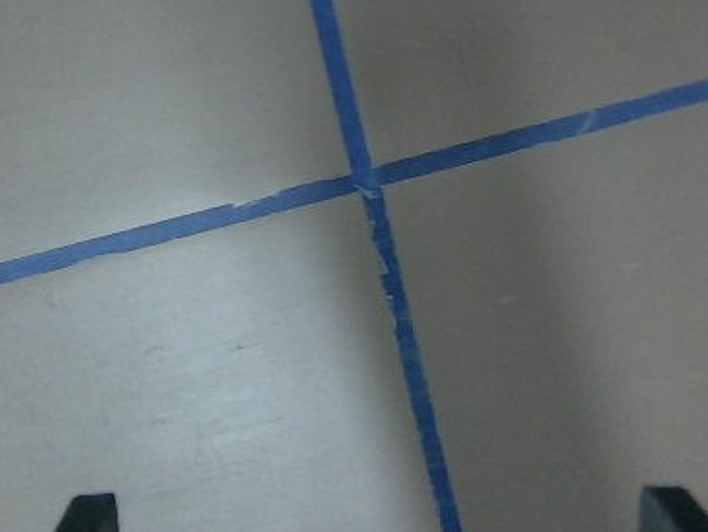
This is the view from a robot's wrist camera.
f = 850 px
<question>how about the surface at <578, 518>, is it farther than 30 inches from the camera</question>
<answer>No.</answer>
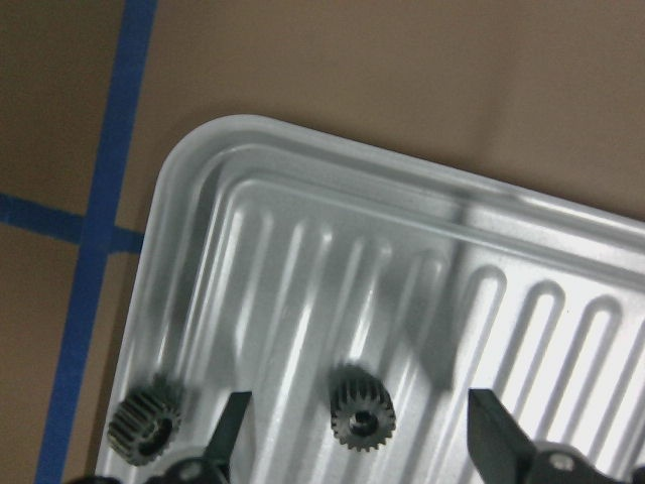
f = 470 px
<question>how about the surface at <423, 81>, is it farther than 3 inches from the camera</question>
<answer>Yes.</answer>
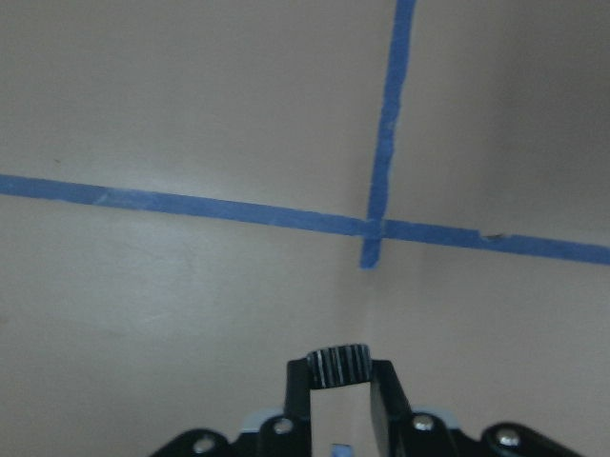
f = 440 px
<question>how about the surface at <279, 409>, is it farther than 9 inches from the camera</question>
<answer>No.</answer>
